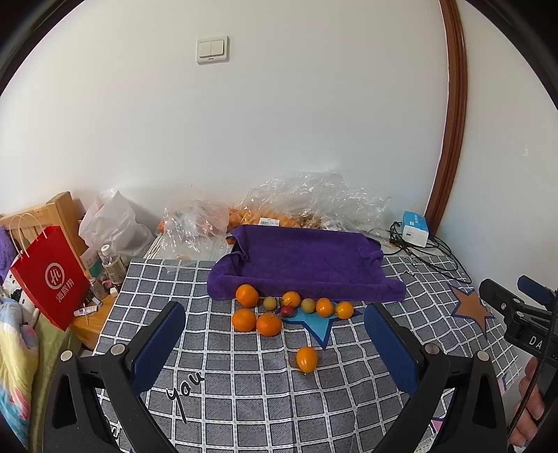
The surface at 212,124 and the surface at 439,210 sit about 85 cm from each other.
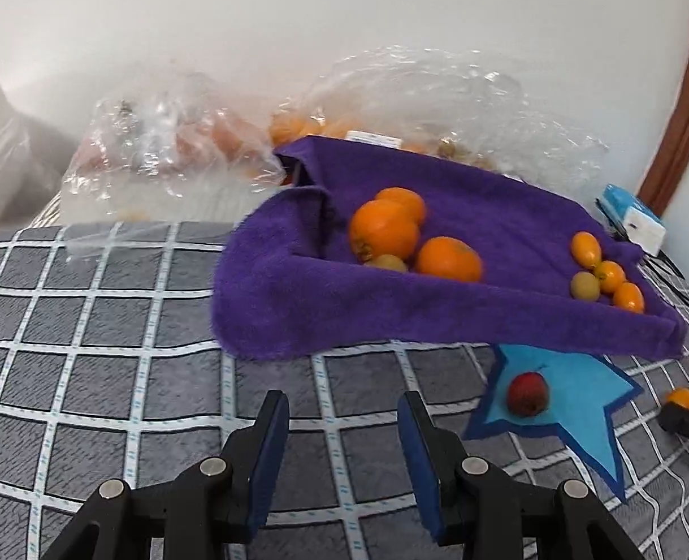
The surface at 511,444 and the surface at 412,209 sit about 17 cm from each other.
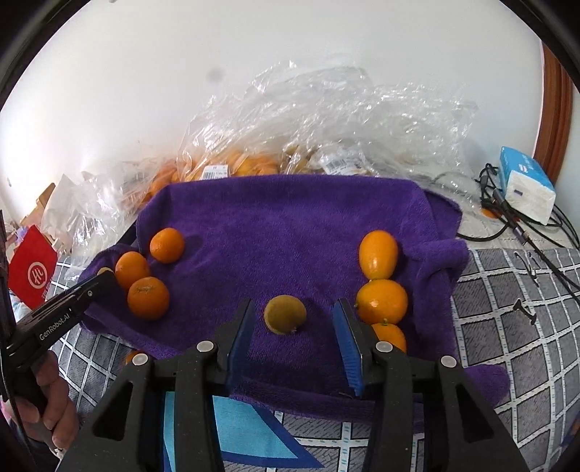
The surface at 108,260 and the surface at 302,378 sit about 24 cm from each other.
